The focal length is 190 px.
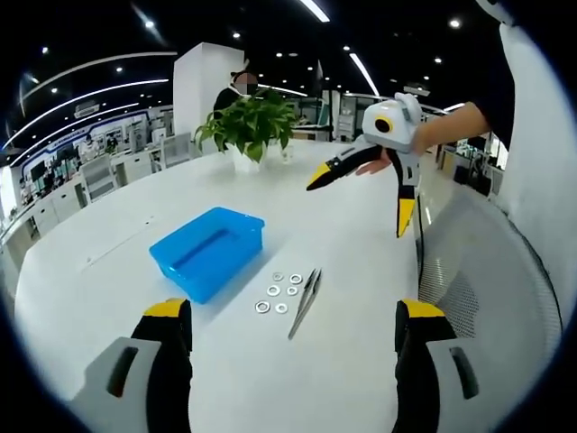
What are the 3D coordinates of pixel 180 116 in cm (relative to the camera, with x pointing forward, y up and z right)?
(273.3, 185.8, -207.1)

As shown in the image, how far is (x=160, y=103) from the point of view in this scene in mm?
3784

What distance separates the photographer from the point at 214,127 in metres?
0.600

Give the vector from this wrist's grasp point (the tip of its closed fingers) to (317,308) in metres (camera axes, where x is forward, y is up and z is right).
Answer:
(0.107, -0.058, 0.029)

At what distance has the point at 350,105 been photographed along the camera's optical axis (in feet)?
15.708

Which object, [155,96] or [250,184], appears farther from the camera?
[155,96]

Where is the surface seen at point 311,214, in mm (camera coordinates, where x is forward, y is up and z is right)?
(441, 6, 44)

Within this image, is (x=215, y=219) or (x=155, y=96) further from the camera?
(x=155, y=96)

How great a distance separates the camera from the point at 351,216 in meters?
0.433

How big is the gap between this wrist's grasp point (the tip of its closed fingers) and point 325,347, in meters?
0.108

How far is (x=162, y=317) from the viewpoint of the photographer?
0.070m

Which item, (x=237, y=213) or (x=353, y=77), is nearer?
(x=237, y=213)

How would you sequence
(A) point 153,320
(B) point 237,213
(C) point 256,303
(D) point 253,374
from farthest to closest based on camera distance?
(B) point 237,213
(C) point 256,303
(D) point 253,374
(A) point 153,320

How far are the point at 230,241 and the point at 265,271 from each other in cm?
10.4

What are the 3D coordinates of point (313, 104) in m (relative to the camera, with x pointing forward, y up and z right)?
(4.898, 3.325, 0.617)

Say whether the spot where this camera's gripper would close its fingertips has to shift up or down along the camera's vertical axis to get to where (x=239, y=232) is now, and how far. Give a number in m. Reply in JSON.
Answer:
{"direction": "up", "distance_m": 0.030}

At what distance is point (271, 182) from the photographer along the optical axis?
2.060 ft

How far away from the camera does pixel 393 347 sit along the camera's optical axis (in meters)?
0.159

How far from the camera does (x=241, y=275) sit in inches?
10.65

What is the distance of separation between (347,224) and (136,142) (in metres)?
3.466

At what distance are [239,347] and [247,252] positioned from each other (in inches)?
5.94

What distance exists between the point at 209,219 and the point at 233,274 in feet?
0.416

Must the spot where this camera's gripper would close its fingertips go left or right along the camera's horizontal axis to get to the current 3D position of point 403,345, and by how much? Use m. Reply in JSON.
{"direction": "right", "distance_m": 0.049}

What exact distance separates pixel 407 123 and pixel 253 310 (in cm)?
31.6

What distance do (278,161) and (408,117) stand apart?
744 millimetres

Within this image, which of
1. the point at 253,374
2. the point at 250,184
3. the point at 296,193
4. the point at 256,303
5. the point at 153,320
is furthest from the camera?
the point at 250,184

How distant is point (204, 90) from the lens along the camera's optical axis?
7.791 feet
